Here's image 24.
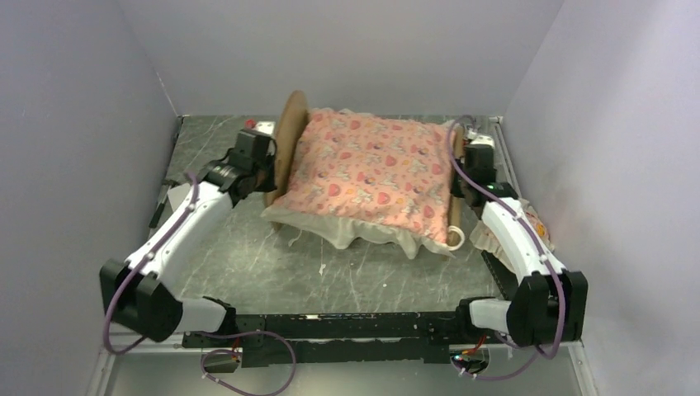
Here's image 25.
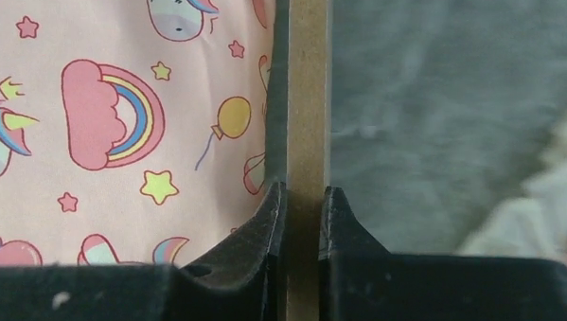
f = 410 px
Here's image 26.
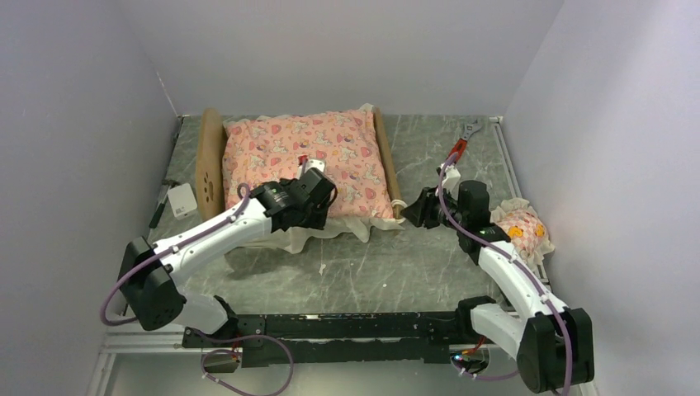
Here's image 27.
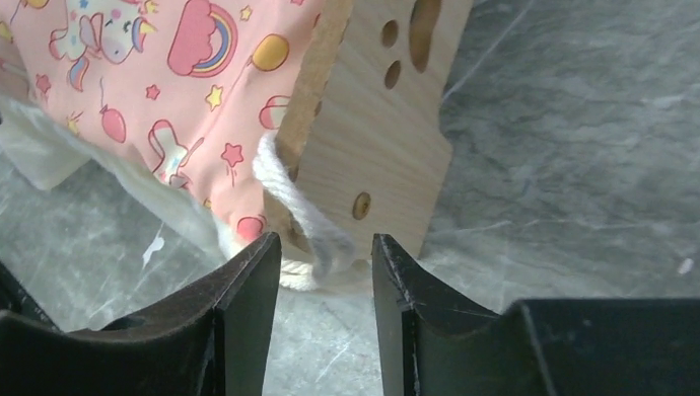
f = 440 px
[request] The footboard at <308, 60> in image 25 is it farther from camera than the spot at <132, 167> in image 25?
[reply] no
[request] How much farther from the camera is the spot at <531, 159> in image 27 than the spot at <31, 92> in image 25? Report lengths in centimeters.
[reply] 3.4 cm
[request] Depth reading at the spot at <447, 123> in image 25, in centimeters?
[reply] 27.6 cm
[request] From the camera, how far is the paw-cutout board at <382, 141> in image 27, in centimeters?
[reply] 18.5 cm
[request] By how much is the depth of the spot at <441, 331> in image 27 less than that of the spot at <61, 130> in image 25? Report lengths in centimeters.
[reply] 15.6 cm
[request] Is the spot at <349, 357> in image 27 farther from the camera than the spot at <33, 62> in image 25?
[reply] yes
